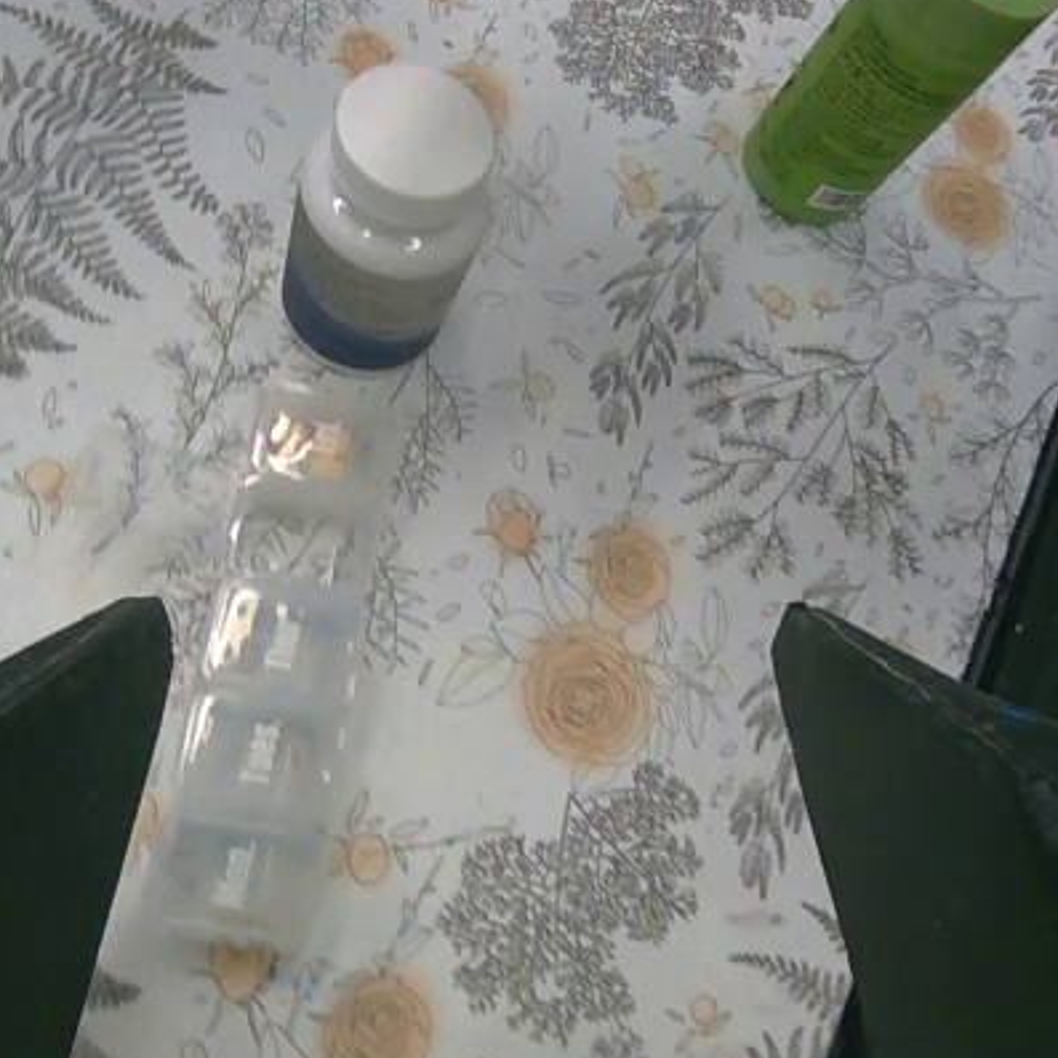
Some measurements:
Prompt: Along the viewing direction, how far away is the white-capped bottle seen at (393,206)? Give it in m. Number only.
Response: 0.246

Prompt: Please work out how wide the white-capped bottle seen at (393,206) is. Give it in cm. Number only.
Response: 4.8

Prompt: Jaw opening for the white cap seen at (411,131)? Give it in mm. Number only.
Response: 38

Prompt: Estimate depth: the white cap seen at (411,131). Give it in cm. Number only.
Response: 24.6

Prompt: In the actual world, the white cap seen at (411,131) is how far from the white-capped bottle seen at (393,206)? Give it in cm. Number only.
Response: 1.8

